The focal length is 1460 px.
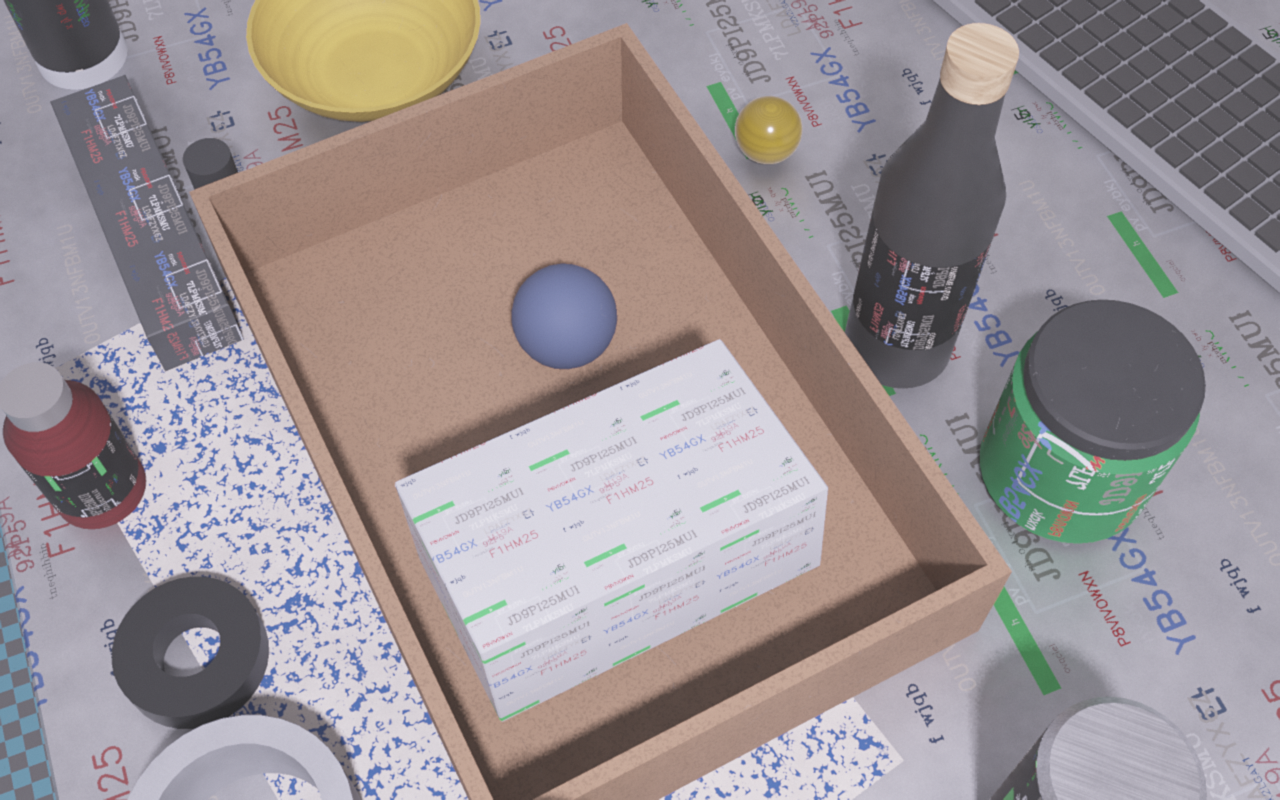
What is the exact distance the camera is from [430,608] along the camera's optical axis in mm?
731

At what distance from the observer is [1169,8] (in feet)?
3.007

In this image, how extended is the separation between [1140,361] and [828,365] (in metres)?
0.150

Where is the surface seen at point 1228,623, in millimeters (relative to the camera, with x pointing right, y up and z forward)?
(295, -112, 732)

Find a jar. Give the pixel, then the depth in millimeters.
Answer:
[1092,420], 670 millimeters

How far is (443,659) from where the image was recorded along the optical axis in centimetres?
71.8

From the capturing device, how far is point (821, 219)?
0.856m

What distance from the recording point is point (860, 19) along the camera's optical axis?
93.5 centimetres

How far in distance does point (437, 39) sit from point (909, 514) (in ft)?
1.403

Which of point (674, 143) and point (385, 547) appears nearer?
point (385, 547)

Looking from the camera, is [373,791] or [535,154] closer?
[373,791]

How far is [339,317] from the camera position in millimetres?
817

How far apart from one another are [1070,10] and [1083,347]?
320mm

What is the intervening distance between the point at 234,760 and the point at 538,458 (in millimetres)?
199

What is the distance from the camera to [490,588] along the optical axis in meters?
0.607

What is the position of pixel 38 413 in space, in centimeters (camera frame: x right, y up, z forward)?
(-27.7, -0.6, 67.3)

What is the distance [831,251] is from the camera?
84.5 cm

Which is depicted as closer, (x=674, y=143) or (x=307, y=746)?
(x=307, y=746)
